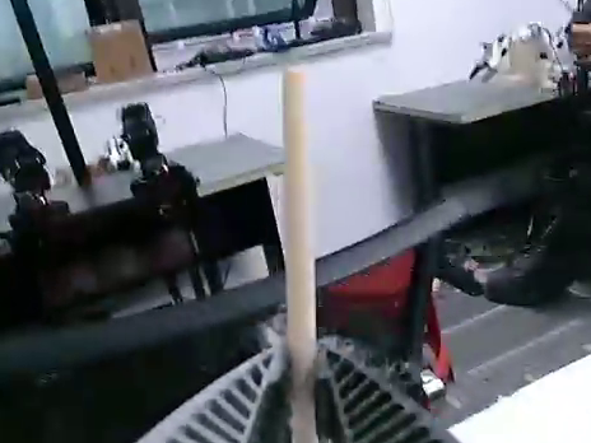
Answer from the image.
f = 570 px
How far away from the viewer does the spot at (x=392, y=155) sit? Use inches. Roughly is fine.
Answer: 94 inches.
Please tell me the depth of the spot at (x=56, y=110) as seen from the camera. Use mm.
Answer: 1303 millimeters.
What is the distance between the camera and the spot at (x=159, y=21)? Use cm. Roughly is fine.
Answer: 201 centimeters.
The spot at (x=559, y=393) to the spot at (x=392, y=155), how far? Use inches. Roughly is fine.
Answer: 75 inches.
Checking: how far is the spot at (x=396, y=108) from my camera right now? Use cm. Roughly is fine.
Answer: 217 centimeters.
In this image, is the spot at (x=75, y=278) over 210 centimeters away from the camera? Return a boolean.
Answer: False
